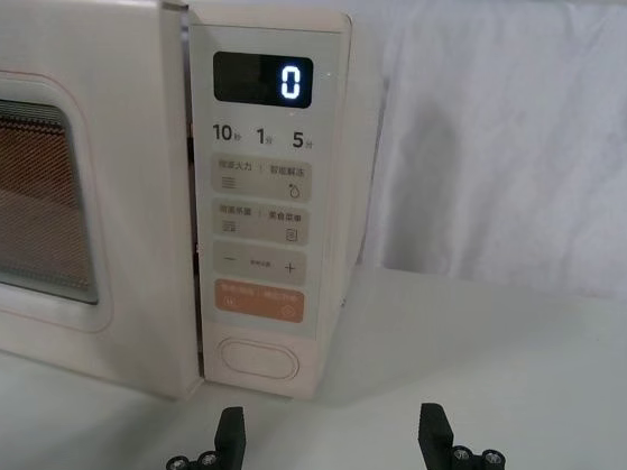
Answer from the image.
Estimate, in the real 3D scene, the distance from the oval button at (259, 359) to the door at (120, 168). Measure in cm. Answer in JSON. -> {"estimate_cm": 15.1}
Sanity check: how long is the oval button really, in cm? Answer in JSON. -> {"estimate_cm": 5.8}
